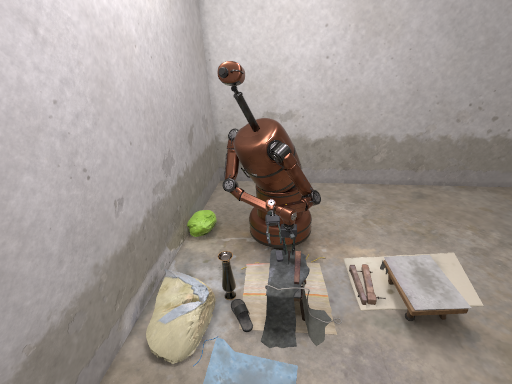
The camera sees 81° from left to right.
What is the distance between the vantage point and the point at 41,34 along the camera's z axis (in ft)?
3.705

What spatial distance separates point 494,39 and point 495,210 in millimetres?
1455

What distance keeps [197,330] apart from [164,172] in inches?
42.46

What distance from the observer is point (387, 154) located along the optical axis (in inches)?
121.48

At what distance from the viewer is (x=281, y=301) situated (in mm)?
1638

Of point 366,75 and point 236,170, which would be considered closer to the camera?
point 236,170

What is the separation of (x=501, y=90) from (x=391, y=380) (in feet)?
8.705

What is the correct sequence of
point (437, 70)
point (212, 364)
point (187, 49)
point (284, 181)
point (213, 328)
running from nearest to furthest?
point (212, 364) → point (213, 328) → point (284, 181) → point (187, 49) → point (437, 70)

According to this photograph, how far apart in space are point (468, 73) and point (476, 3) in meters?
0.533

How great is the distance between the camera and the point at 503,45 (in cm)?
250.5

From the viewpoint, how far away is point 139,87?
1.794 metres

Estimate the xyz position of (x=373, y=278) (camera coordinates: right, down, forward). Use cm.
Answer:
(79.9, 58.8, 204.3)

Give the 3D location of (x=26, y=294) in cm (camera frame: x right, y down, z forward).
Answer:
(-83.9, 37.5, 109.8)

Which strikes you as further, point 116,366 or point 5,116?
point 116,366

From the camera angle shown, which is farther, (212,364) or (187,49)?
(187,49)

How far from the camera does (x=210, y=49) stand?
113.26 inches

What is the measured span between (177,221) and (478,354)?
6.713 ft

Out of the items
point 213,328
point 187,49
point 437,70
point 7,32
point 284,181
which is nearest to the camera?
point 7,32

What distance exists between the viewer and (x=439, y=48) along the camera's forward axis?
258.5cm

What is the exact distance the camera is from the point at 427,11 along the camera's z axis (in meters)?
2.477

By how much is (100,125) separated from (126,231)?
1.964 ft

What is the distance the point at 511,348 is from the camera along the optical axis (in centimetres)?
156.2

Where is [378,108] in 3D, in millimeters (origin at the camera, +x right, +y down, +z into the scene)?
(1179, -803, 2890)
